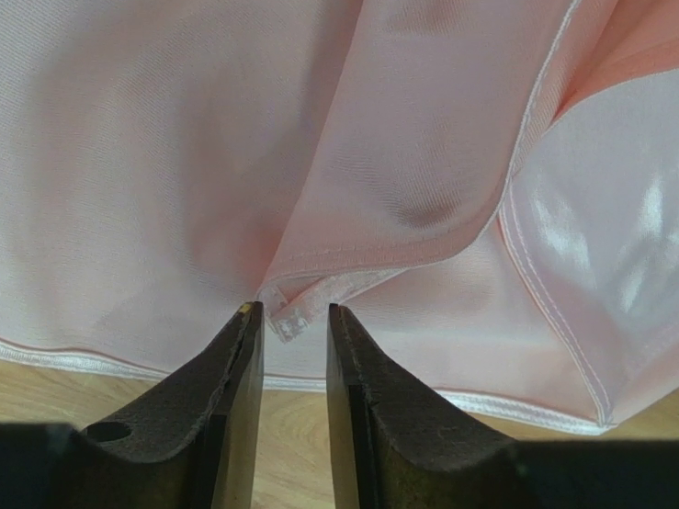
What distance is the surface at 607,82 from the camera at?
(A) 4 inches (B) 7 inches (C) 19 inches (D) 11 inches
(B) 7 inches
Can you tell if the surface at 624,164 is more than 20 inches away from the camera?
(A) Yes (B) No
(B) No
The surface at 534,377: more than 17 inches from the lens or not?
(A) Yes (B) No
(B) No
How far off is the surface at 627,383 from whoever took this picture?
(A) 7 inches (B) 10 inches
(B) 10 inches
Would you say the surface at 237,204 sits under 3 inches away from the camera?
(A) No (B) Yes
(A) No
